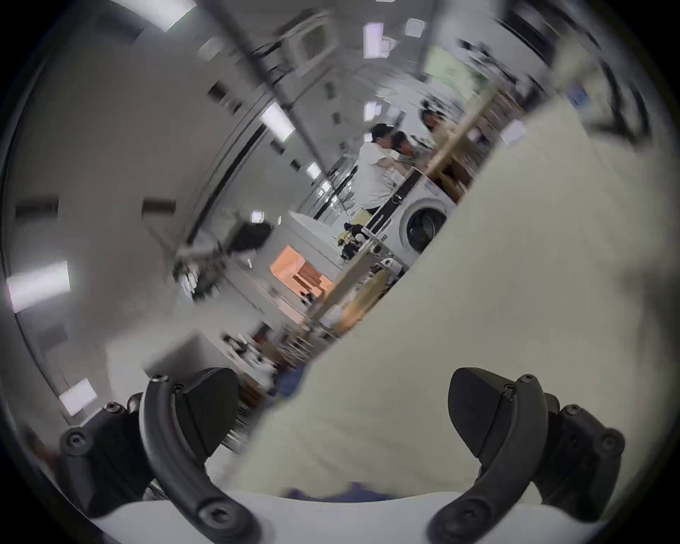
point-to-point distance the surface at (246, 167)–the surface at (460, 143): 6.6m
depth at the surface at (246, 167): 5.7m
depth reading for the surface at (217, 291): 5.6m
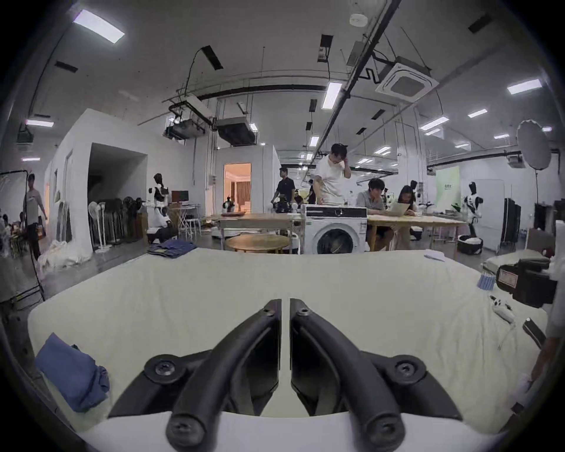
point-to-point distance the surface at (275, 96)–the surface at (346, 251): 6.7m
depth at the surface at (429, 211): 3.3m
depth reading for the surface at (174, 108): 3.3m
